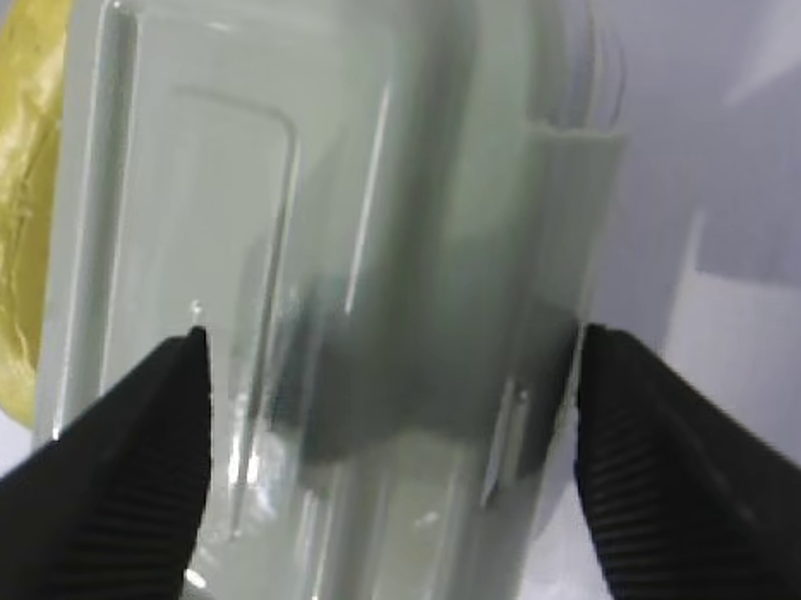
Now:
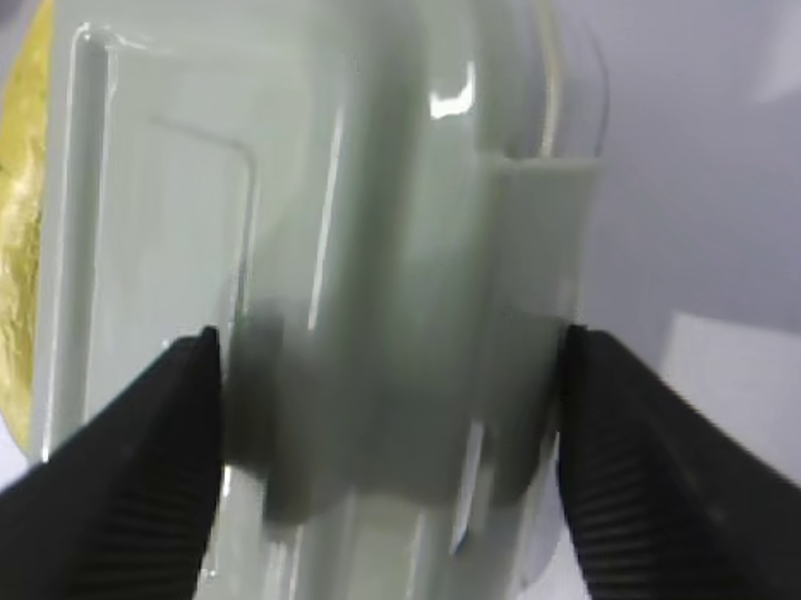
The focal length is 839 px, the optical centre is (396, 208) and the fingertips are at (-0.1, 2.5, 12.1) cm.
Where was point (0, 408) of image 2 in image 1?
out of view
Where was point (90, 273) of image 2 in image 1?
[111, 236]
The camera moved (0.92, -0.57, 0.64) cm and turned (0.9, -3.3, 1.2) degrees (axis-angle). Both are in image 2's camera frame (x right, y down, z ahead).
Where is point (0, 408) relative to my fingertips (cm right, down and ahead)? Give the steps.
Same point in image 1: out of view, so can't triangulate
Depth ≈ 23.8 cm
Right of the camera ≈ -11.1 cm
Down from the camera ≈ 5.6 cm
Offset = (right, down, depth) − fingertips = (-11.1, 5.6, 23.8) − (-0.1, 2.5, 12.1) = (-11.0, 3.1, 11.7) cm
Would the fingertips close on that exact spot? no
